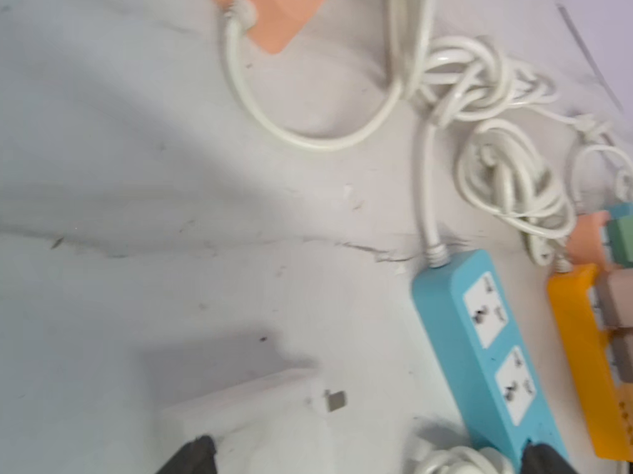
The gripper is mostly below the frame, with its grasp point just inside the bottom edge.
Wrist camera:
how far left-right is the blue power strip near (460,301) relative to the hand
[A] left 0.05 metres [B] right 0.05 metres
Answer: [B]
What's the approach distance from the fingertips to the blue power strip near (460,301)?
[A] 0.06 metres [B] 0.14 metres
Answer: [B]
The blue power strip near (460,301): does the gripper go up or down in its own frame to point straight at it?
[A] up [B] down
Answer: [B]
